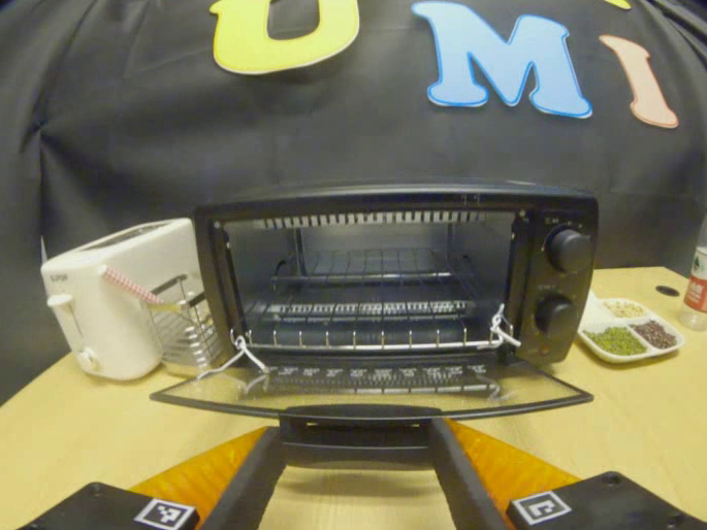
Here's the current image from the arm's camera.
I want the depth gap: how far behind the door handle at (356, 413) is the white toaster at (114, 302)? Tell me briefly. By about 147 millimeters.
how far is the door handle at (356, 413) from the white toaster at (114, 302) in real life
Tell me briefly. Around 300 millimeters, point to point.
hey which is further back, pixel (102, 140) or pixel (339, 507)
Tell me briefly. That would be pixel (102, 140).
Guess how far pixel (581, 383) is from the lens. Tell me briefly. Pixel (581, 383) sits about 254 millimeters away.
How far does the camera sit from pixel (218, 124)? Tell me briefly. Roughly 532 millimeters.
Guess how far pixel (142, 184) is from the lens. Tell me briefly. Maybe 563 millimeters.
